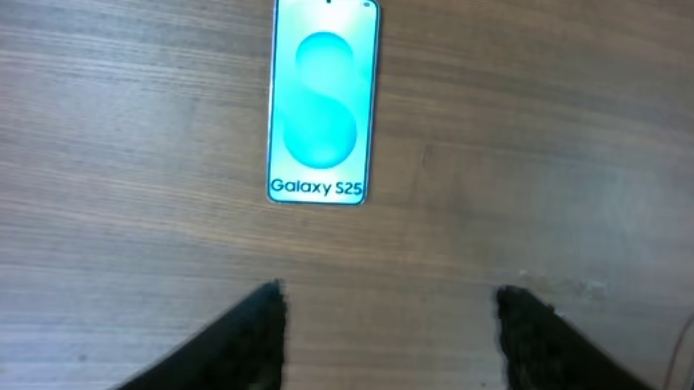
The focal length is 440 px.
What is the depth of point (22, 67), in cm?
27.0
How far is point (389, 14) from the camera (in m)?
0.308
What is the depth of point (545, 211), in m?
0.352
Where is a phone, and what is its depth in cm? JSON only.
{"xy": [326, 23], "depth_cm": 29.4}
